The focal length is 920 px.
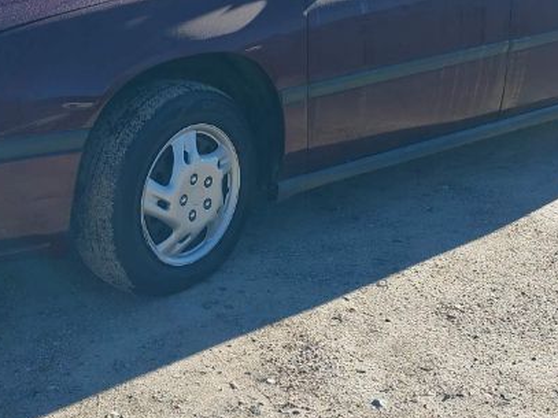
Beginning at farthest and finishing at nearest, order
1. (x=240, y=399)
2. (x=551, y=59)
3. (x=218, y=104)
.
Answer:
1. (x=551, y=59)
2. (x=218, y=104)
3. (x=240, y=399)

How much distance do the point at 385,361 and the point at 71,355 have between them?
1.01m

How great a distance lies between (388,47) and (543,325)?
1.26 m

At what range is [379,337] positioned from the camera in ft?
10.4

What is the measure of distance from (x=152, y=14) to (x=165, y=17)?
0.15 ft

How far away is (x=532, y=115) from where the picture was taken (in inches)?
184

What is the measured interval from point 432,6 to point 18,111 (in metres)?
1.92

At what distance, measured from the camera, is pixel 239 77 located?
3.47 metres

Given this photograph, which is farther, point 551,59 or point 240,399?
point 551,59

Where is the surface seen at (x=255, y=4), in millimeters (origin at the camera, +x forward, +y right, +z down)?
(3371, -86, -757)

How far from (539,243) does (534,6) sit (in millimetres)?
1177

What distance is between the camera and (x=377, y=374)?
294 cm

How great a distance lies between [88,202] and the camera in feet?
10.2

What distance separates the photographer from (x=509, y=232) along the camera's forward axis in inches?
161

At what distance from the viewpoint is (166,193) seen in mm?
3264

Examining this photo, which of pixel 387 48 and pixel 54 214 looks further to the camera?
pixel 387 48

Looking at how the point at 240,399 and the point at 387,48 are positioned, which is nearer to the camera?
the point at 240,399

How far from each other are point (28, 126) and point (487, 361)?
164cm

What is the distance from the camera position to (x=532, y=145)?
5.41m

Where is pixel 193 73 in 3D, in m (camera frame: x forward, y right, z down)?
(3.35, -0.31, -0.50)

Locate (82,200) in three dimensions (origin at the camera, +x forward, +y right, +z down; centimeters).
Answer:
(311, -67, -3)

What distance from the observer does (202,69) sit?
3.36 metres

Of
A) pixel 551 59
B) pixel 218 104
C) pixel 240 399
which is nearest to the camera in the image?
pixel 240 399
